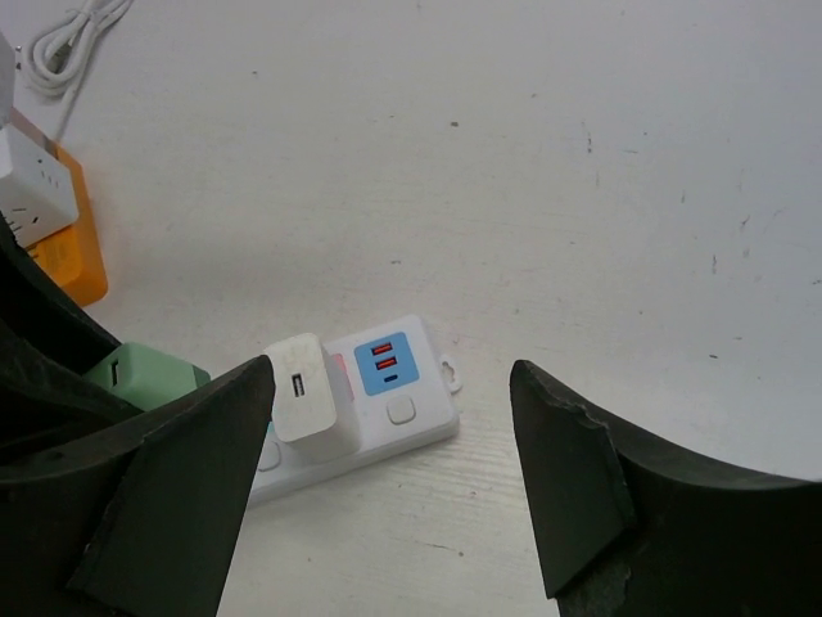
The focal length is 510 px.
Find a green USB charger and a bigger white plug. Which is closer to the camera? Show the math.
Green USB charger: at (138, 373), depth: about 20.0 cm
Bigger white plug: at (315, 418), depth: about 24.4 cm
Depths: 20.0 < 24.4
Closer to the camera: green USB charger
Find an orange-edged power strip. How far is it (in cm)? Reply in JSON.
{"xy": [69, 256], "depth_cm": 37.6}
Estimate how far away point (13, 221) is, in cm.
36.0
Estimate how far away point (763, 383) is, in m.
0.310
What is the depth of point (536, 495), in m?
0.121
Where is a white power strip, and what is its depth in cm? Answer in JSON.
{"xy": [403, 405], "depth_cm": 29.7}
